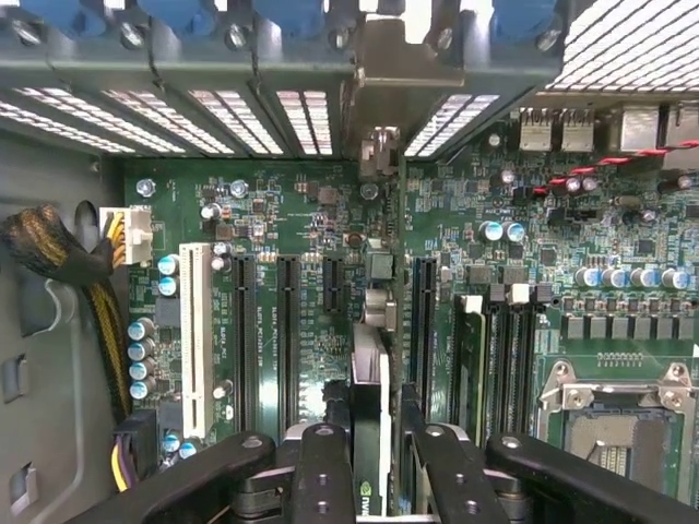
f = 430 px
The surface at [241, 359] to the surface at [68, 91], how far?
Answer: around 13.1 cm
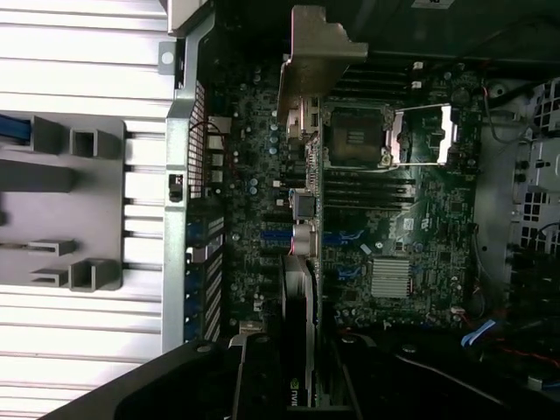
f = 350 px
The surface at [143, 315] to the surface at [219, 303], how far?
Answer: around 11.4 cm
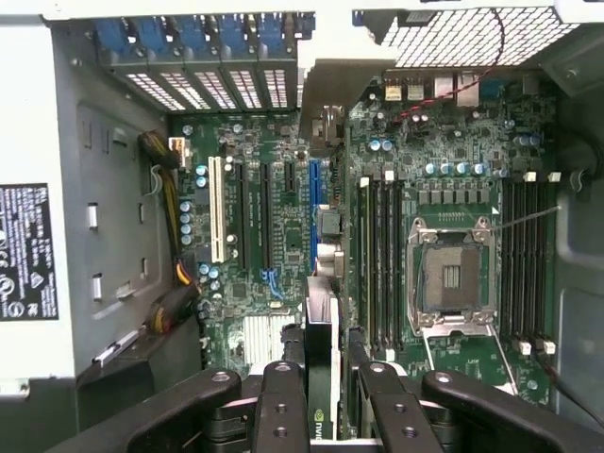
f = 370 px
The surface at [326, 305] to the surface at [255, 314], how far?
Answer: around 19.2 cm
